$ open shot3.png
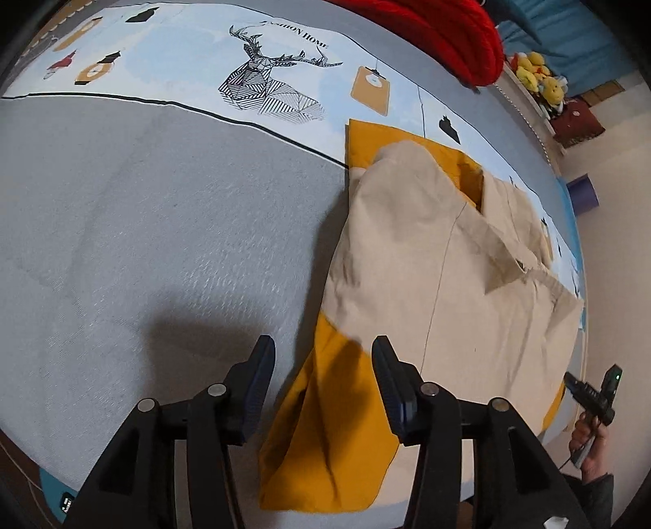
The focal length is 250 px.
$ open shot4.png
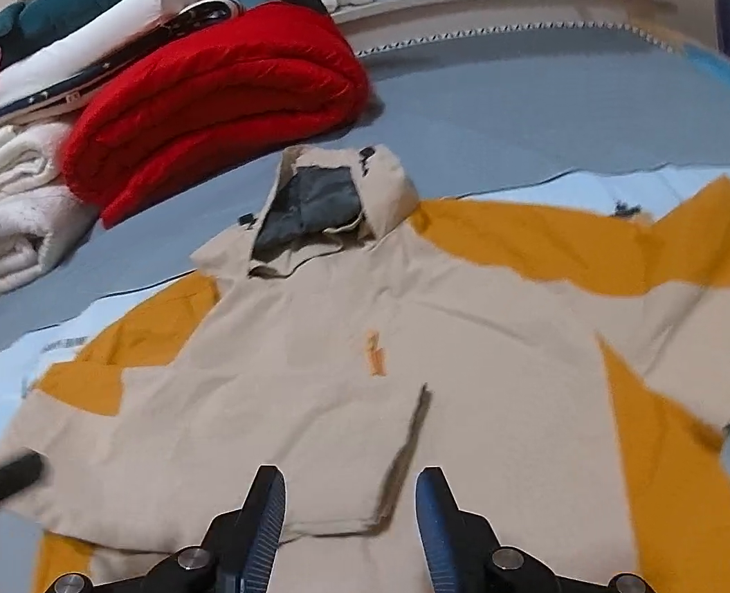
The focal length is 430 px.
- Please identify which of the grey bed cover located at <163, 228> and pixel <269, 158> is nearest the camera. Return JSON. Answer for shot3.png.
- {"answer": "grey bed cover located at <163, 228>"}
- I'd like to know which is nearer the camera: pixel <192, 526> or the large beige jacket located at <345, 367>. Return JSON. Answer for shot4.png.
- {"answer": "pixel <192, 526>"}
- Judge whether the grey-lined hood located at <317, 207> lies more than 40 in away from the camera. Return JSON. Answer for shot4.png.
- {"answer": false}
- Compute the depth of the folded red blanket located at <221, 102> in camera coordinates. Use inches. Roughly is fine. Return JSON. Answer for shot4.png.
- {"answer_in": 24}
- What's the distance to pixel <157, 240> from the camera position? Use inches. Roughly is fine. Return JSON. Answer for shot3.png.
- {"answer_in": 6}
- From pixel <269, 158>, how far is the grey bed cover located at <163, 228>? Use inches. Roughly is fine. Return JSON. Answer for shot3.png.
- {"answer_in": 4}
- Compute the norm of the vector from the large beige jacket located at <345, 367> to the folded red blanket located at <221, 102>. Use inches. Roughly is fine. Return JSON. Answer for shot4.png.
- {"answer_in": 20}
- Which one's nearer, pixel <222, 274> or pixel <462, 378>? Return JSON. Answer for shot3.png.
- {"answer": "pixel <222, 274>"}
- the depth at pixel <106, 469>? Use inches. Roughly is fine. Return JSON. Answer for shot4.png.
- {"answer_in": 12}
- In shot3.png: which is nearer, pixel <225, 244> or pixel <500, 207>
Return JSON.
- {"answer": "pixel <225, 244>"}
